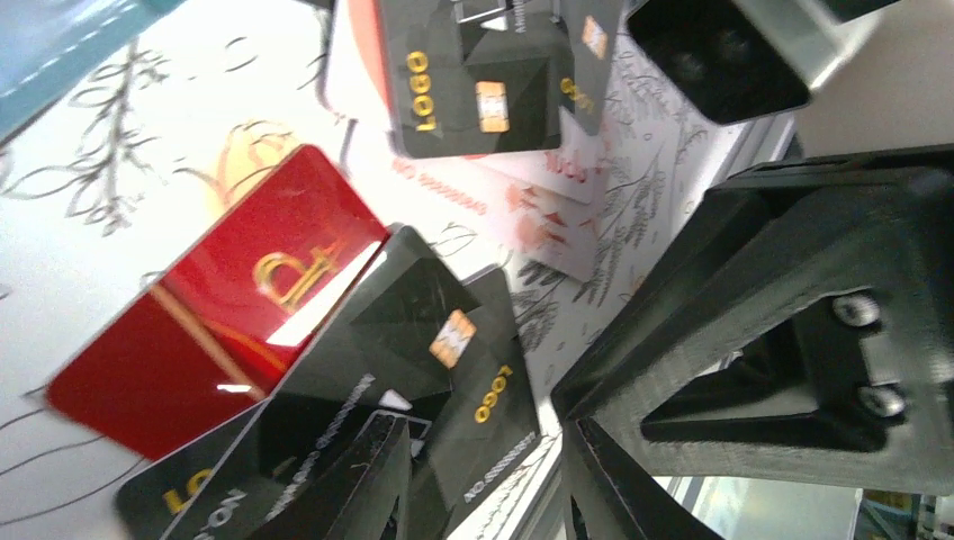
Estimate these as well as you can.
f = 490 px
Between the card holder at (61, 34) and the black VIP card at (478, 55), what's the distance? 73 mm
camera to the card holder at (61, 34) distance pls 61 mm
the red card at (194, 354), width 25 mm
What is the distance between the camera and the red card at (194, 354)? 74 mm
